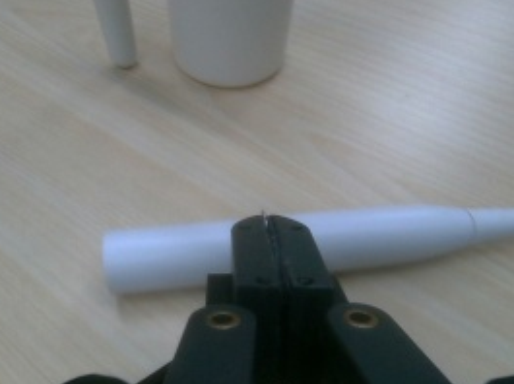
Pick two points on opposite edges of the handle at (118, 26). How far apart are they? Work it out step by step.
True size ~ 1.8 cm
Opposite edges: (102, 29), (132, 24)
Apparent size = sqrt((132 - 102)**2 + (29 - 24)**2) = 30 px
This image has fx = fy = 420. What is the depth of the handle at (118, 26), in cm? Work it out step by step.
Depth = focal length * true size / apparent size = 420 * 1.8 / 30 = 25.2 cm
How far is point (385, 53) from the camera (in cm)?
27.8
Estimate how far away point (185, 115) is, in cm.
23.9
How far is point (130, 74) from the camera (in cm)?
26.0
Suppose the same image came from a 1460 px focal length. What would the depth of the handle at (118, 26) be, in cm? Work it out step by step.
Depth = focal length * true size / apparent size = 1460 * 1.8 / 30 = 87.6 cm
